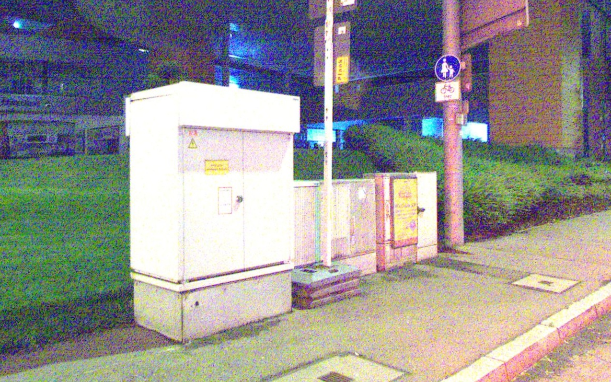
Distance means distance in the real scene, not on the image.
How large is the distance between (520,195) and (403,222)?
16.4 feet

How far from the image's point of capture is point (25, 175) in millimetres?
9956

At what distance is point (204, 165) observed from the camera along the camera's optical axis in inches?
156

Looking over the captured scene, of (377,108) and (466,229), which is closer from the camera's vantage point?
(466,229)

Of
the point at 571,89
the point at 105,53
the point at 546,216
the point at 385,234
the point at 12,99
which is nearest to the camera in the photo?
the point at 385,234

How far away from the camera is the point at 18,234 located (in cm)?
567

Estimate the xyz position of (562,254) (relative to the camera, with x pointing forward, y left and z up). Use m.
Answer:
(8.00, -3.61, -0.85)

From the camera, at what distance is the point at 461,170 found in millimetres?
10104

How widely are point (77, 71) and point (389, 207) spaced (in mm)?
58361

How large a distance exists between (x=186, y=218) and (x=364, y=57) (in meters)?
48.9

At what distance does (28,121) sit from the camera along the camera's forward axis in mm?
61641

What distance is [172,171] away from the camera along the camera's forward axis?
3847 millimetres

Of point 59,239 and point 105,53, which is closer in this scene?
point 59,239

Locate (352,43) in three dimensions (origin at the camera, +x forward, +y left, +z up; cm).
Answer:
(517, -46, 141)

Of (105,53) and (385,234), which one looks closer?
(385,234)

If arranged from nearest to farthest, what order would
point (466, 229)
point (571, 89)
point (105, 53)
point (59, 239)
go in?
1. point (59, 239)
2. point (466, 229)
3. point (571, 89)
4. point (105, 53)

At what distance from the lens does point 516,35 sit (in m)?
26.5

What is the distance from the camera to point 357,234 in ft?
20.5

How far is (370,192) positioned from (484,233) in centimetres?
397

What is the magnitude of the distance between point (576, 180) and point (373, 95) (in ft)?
101

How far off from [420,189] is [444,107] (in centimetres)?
3871

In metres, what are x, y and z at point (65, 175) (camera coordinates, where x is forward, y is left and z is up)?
(10.23, 4.98, 0.30)

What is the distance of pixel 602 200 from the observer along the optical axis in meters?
16.9
